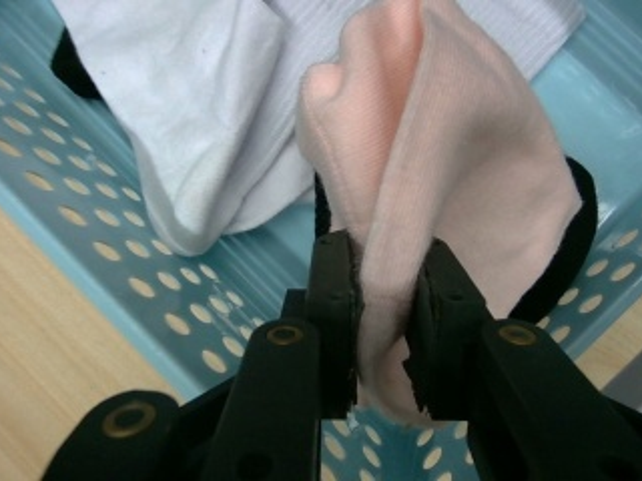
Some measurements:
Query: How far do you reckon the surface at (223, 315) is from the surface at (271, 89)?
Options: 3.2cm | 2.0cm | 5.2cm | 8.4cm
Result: 8.4cm
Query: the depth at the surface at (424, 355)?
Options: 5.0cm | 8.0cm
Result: 8.0cm
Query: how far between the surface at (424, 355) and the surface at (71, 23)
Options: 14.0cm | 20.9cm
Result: 20.9cm
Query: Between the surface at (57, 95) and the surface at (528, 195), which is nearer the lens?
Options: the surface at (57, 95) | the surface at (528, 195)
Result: the surface at (528, 195)
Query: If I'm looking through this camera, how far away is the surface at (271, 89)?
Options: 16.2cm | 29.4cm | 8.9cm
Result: 16.2cm
